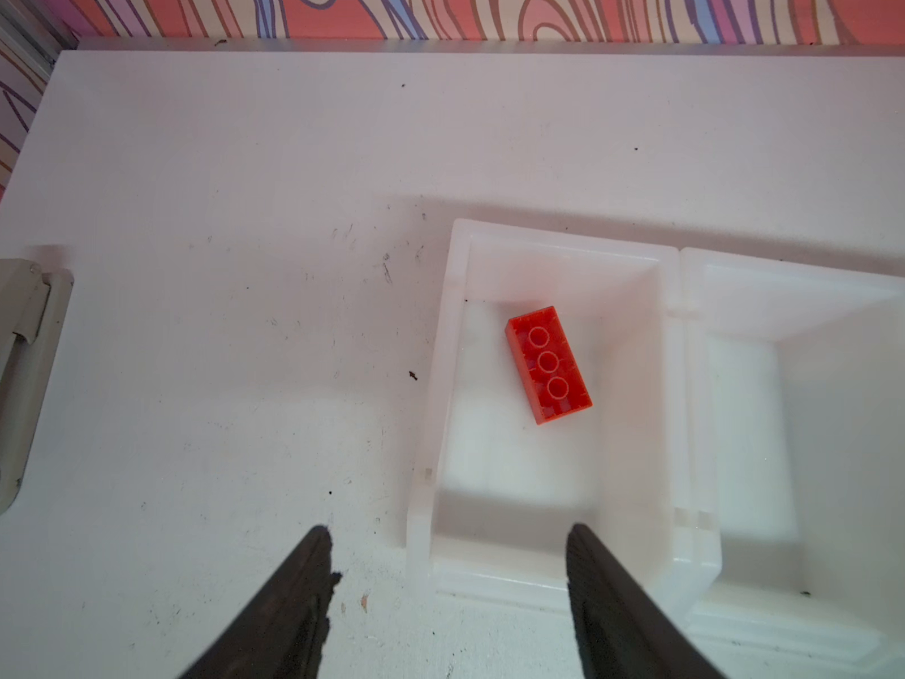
1. Would the fingertips overshoot the level of the red rectangular plastic brick at pixel 542,352 were the gripper moved 30 centimetres forward along its axis?
yes
2. which way from the red rectangular plastic brick at pixel 542,352 is the gripper in the image, left or right?
left
3. Gripper fingertips to the small open-topped white plastic bin at pixel 606,468, straight line: more than 23 centimetres?
no
